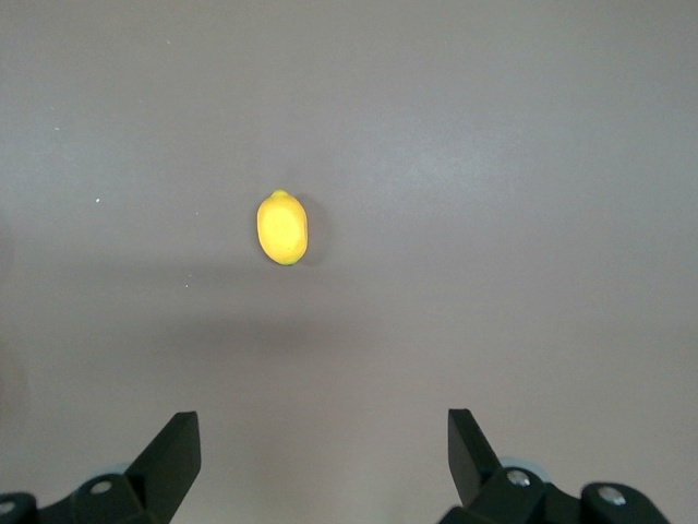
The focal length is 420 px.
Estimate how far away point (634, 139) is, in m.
0.530
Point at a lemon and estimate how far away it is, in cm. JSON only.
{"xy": [281, 221], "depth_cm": 50.3}
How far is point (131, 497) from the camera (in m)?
0.101
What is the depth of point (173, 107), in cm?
53.3
